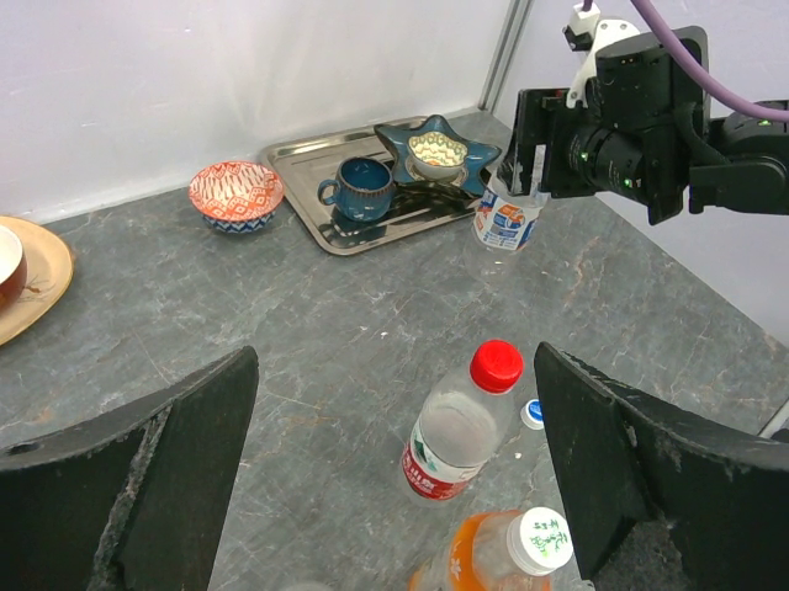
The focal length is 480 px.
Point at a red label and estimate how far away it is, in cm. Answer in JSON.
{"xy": [434, 489], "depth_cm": 40.7}
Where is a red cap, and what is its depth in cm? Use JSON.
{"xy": [497, 363], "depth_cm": 30.4}
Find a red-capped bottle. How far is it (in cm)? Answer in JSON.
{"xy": [466, 413], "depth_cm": 33.4}
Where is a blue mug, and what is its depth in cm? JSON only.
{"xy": [363, 196], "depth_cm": 65.0}
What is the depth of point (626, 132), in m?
0.357
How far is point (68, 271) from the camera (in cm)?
53.3
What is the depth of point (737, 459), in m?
0.067
